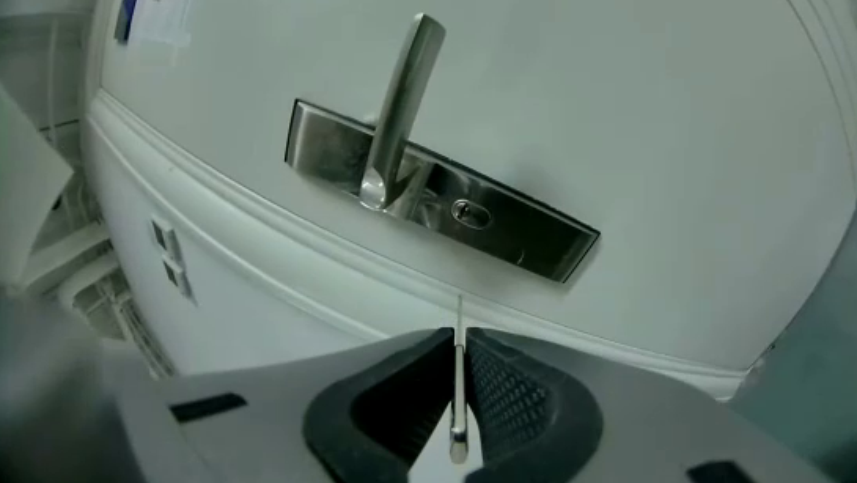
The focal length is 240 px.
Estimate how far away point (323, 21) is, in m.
0.170
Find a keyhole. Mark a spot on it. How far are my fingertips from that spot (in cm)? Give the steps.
Where the fingertips would meet: pixel (447, 324), depth ≈ 10.7 cm
Keyhole: pixel (472, 211), depth ≈ 21.7 cm
Forward = object depth − fingertip depth = 21.7 − 10.7 = 11.0 cm
Right of the fingertips ≈ 1.6 cm
Down from the fingertips ≈ -5.4 cm
Total distance = √(forward² + right² + down²) = √(11.0² + 1.6² + (-5.4)²) = 12.4 cm
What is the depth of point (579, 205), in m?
0.214
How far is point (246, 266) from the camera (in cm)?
25.2
